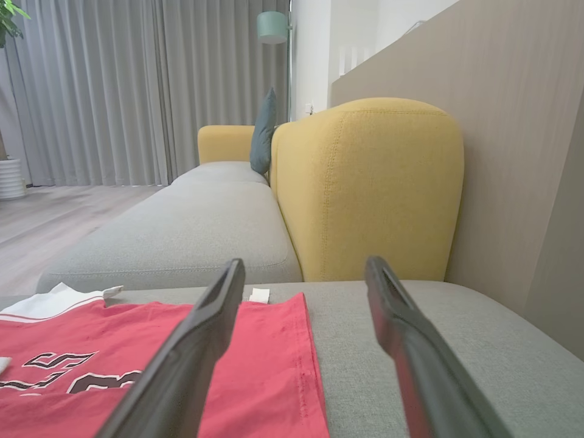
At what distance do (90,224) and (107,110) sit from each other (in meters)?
1.95

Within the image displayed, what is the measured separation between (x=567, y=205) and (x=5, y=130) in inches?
171.01

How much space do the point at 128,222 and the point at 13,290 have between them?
0.81 m

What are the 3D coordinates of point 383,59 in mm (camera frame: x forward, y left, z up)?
(1061, -315, 549)

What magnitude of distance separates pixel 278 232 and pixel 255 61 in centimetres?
327.2

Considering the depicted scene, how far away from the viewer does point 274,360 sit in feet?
0.95

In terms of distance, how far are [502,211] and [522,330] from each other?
23.6cm

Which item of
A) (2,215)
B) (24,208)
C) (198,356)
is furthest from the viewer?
(24,208)

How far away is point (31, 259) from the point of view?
149.6cm

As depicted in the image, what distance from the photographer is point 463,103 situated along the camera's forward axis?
0.64 metres

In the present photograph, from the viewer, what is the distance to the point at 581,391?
26.5 centimetres

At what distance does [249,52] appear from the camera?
351.6 centimetres

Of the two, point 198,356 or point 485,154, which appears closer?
point 198,356

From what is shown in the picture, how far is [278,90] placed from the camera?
11.952 ft

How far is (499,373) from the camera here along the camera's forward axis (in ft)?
0.94

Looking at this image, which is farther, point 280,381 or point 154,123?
point 154,123

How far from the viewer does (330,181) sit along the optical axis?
574 mm

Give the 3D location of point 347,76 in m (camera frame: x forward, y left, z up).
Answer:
(1.495, -0.266, 0.687)

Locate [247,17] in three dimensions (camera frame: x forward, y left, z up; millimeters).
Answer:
(3423, 486, 2188)

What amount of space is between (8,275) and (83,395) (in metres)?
1.52

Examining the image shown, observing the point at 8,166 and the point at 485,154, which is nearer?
the point at 485,154

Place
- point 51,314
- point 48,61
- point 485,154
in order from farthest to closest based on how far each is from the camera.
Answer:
point 48,61
point 485,154
point 51,314

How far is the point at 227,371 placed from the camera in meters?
0.28
